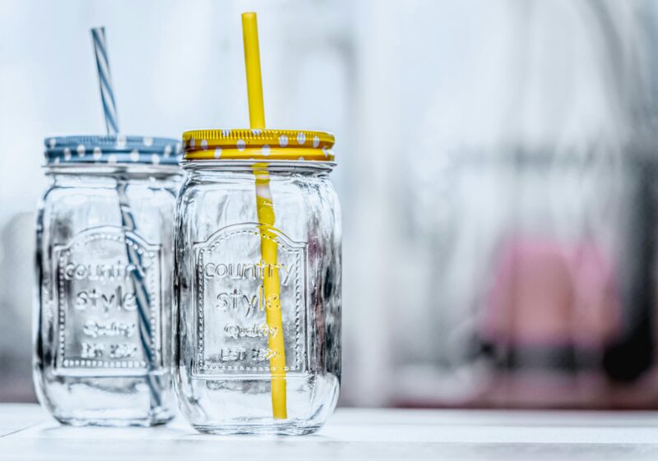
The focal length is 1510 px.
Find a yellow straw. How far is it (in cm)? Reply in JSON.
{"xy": [265, 223], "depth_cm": 68.0}
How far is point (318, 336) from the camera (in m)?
0.680
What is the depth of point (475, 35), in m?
0.942
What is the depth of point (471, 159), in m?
0.943
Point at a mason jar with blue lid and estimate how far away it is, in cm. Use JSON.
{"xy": [105, 280], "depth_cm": 70.7}
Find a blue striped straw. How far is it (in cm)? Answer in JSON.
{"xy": [127, 211], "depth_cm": 71.2}
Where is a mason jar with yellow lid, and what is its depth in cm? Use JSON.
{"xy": [257, 283], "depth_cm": 67.8}
